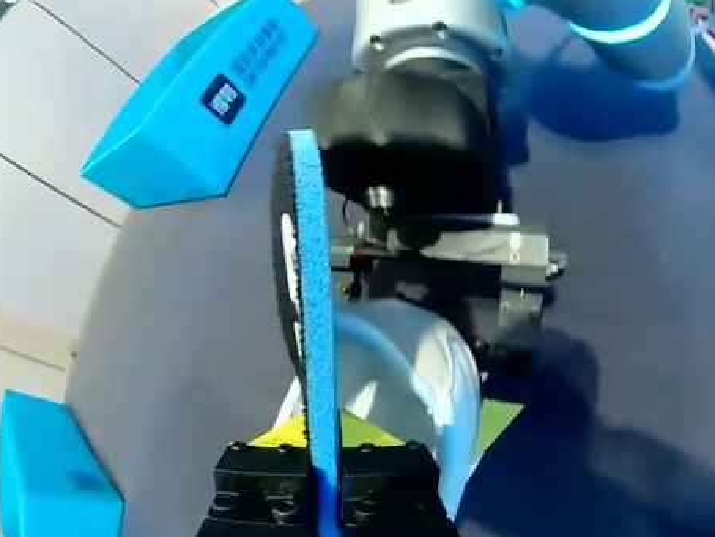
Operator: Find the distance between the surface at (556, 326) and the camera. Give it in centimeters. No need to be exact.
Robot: ~17 cm
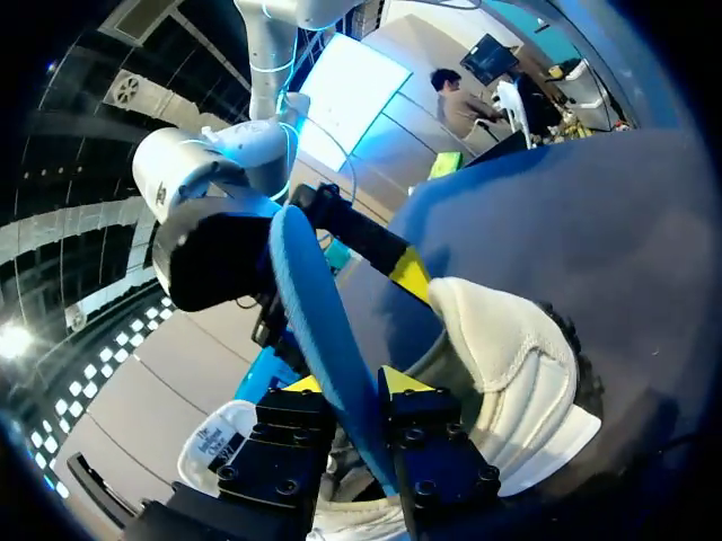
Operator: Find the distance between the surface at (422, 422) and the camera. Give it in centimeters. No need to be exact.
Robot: ~7 cm
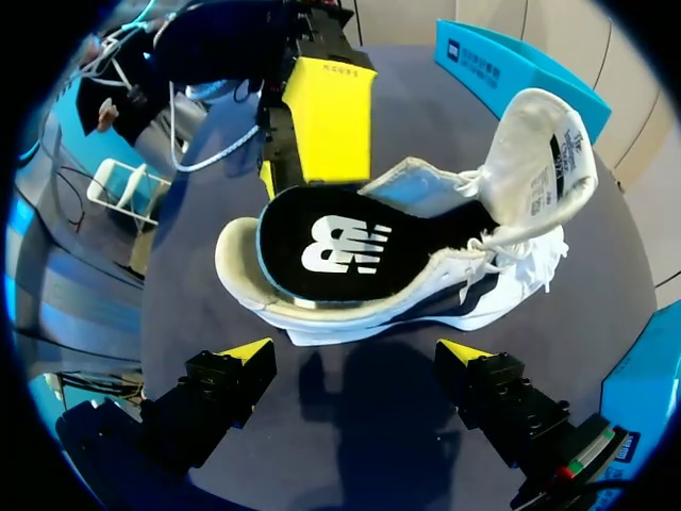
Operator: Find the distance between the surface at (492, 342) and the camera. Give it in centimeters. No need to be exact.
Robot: ~17 cm
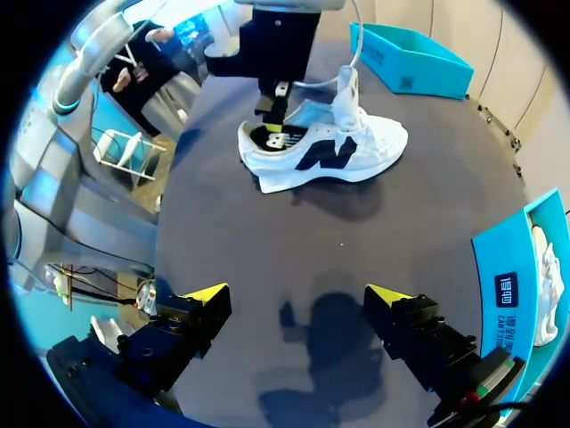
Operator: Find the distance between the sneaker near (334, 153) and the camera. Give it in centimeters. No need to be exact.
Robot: ~26 cm
